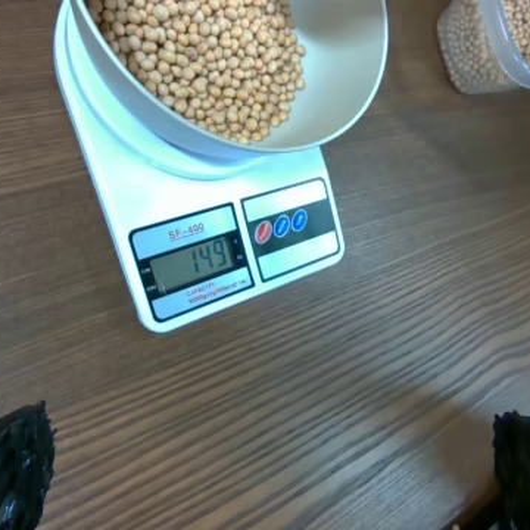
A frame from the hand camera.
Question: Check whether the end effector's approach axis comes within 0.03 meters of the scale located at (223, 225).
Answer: Nope.

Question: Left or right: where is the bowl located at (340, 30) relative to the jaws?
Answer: Right.

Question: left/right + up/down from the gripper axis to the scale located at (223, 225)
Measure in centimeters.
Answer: Left 3.8 centimeters, down 3.5 centimeters.

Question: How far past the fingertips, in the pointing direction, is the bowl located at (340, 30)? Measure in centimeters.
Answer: Around 24.7 centimeters.

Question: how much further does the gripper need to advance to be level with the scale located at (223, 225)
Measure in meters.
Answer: Around 0.204 meters.

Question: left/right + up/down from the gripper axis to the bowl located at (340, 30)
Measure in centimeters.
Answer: Right 3.3 centimeters, up 7.4 centimeters.

